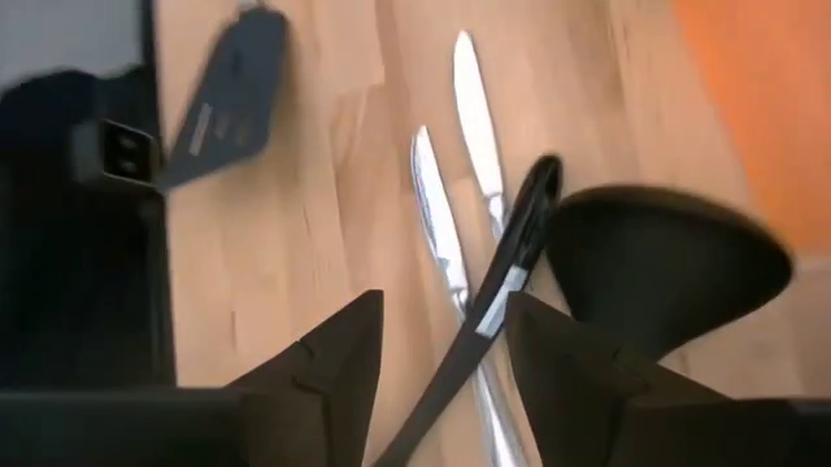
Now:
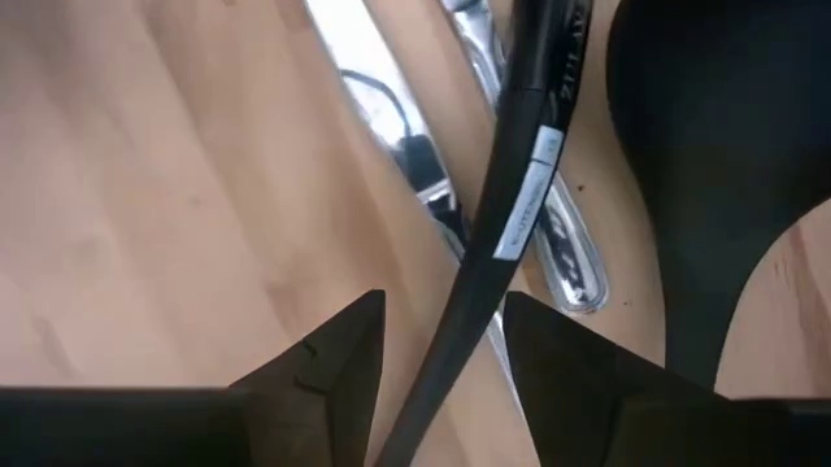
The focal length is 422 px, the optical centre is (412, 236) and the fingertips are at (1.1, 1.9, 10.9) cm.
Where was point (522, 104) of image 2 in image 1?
[505, 251]
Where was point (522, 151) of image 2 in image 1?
[498, 276]
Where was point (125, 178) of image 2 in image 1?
[300, 245]
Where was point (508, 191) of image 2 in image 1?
[489, 294]
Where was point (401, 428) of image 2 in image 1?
[405, 433]
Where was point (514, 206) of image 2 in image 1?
[491, 305]
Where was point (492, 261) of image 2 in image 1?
[475, 333]
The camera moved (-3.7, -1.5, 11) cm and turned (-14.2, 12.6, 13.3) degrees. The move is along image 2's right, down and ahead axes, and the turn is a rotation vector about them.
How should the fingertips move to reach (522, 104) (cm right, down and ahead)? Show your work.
In image 1: (505, 251)
Lens distortion: small
Corrected for the turn = (505, 251) rotated by (14.2, -12.6, -13.3) degrees = (401, 135)
Shift in x = 401 - 522 = -121 px
Pixels from centre = 401 - 412 = -11 px
Depth = (focal length · move right - pixels from centre · move ahead) / shift = (422 · (-3.7) - (-11) · 11) / (-121) = (-1561.4 - (-121)) / (-121) = -1440.4 / (-121) = 11.9 cm
Right of the camera = (x - centre x) · depth / focal length = (522 - 412) · 11.9 / 422 = 3.1 cm
Down from the camera = (y - centre y) · depth / focal length = (104 - 236) · 11.9 / 422 = -3.7 cm
From the fingertips = (right, down, depth) - fingertips = (3.1, -3.7, 11.9) - (1.1, 1.9, 10.9) = (2.0, -5.6, 1.0) cm
Would closing now pinch that exact spot? no
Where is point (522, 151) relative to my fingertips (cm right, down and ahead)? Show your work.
In image 1: (498, 276)
Lens distortion: small
Corrected for the turn = (498, 276) rotated by (14.2, -12.6, -13.3) degrees = (399, 162)
Shift in x = 399 - 522 = -123 px
Pixels from centre = 399 - 412 = -13 px
Depth = (focal length · move right - pixels from centre · move ahead) / shift = (422 · (-3.7) - (-13) · 11) / (-123) = (-1561.4 - (-143)) / (-123) = -1418.4 / (-123) = 11.5 cm
Right of the camera = (x - centre x) · depth / focal length = (522 - 412) · 11.5 / 422 = 3.0 cm
Down from the camera = (y - centre y) · depth / focal length = (151 - 236) · 11.5 / 422 = -2.3 cm
From the fingertips = (right, down, depth) - fingertips = (3.0, -2.3, 11.5) - (1.1, 1.9, 10.9) = (1.9, -4.2, 0.6) cm
Would closing now pinch that exact spot? no
